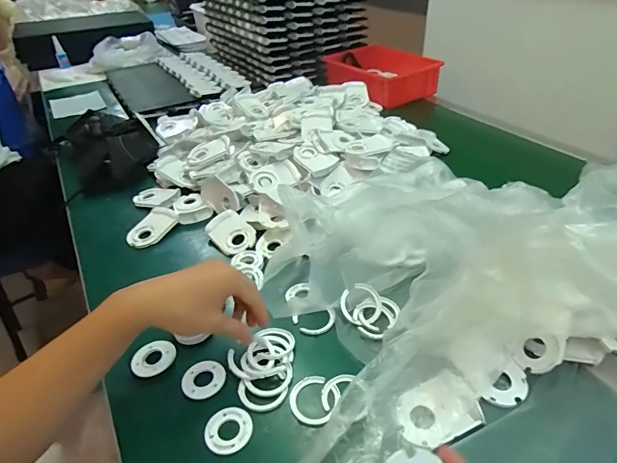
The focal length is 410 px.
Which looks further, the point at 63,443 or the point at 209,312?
the point at 63,443

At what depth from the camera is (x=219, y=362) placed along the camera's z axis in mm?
453

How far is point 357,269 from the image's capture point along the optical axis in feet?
1.732

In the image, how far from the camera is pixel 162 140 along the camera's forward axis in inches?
36.14

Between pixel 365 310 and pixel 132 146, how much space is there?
626mm

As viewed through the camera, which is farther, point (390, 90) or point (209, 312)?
point (390, 90)

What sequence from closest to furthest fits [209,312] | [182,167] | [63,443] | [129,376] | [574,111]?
[209,312] < [129,376] < [182,167] < [63,443] < [574,111]

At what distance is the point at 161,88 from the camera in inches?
50.57

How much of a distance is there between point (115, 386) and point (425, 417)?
31.9cm

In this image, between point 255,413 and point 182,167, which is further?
point 182,167

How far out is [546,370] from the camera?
41.7 centimetres

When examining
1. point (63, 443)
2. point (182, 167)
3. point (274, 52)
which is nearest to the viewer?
point (182, 167)

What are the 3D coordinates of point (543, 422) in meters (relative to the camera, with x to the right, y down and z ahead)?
(0.217, 0.177, 0.371)

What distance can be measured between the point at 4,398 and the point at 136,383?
118mm

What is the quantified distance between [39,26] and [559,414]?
2106 millimetres

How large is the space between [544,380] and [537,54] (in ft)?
4.911

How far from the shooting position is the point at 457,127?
1.124 m

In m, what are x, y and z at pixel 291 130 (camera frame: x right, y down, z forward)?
(-0.033, -0.196, 0.792)

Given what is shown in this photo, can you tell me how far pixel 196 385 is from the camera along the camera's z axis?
43.1 centimetres

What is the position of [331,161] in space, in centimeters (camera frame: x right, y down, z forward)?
(4.0, -12.2, 70.9)

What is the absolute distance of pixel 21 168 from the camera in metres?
1.215

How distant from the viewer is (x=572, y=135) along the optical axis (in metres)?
1.509

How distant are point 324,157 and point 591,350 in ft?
1.553
